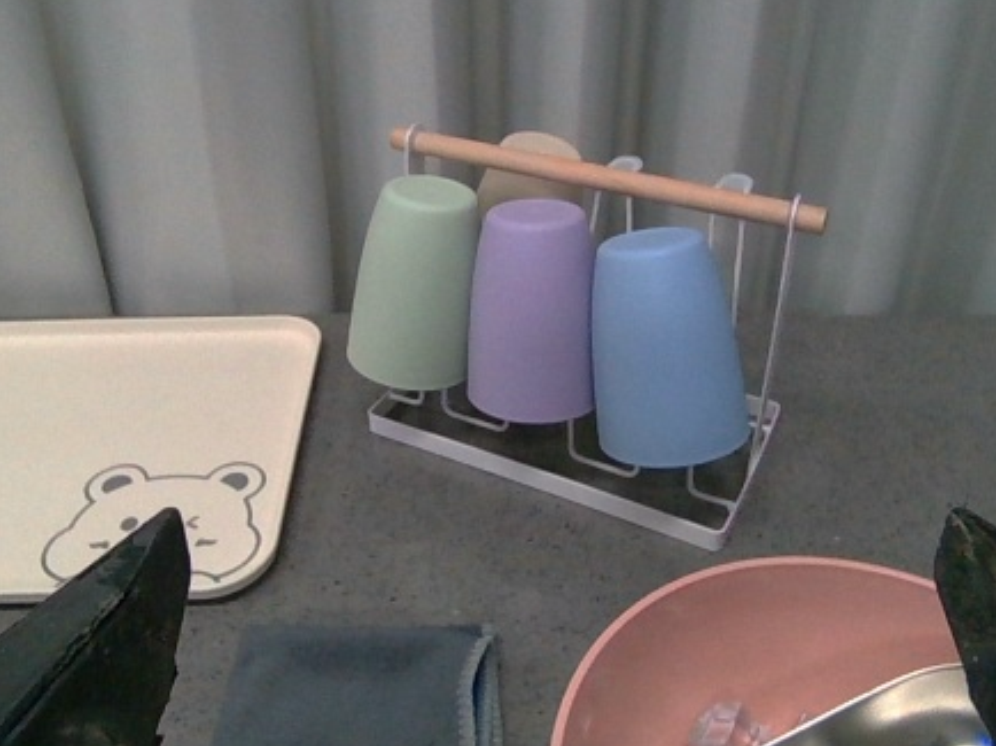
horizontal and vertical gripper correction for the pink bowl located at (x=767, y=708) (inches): right 4.2 / down 9.1
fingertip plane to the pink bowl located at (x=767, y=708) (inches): 6.1
